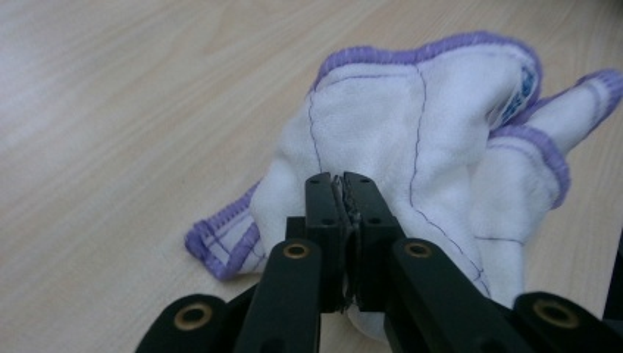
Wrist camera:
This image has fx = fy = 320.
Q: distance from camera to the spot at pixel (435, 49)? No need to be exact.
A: roughly 15 cm
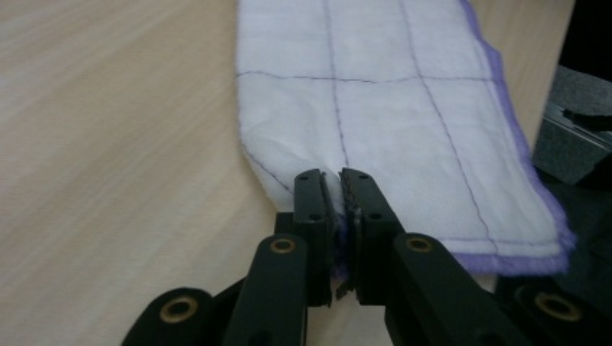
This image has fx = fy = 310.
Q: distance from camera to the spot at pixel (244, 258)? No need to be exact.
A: roughly 11 cm
